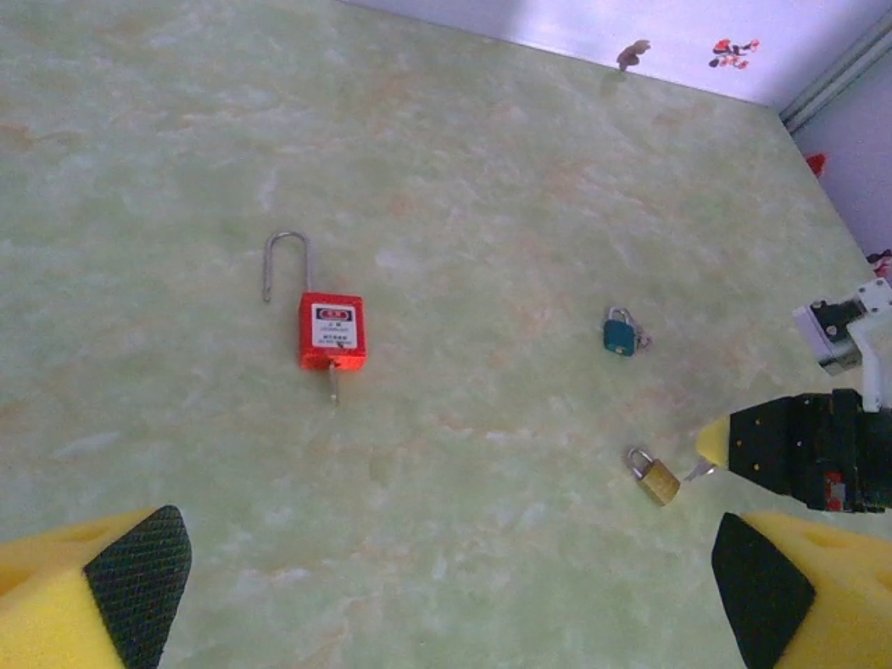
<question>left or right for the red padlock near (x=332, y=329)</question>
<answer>Left.</answer>
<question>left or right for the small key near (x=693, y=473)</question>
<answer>Right.</answer>
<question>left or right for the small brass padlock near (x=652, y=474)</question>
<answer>Right.</answer>
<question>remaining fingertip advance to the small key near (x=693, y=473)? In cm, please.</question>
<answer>23.9 cm.</answer>
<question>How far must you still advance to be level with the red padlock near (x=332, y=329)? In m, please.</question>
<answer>0.226 m.</answer>
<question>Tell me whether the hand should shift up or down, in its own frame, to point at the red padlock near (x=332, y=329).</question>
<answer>Down.</answer>
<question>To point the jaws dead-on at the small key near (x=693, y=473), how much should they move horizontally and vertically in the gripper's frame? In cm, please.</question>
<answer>Right 17.9 cm / down 21.6 cm.</answer>
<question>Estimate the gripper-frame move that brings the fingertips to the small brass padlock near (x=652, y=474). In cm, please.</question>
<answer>Right 14.2 cm / down 20.4 cm / forward 22.4 cm.</answer>
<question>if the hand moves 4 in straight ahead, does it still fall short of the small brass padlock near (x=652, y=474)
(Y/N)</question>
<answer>Y.</answer>
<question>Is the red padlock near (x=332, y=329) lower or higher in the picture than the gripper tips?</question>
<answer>Higher.</answer>
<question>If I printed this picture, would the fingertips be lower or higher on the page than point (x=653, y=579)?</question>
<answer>Higher.</answer>
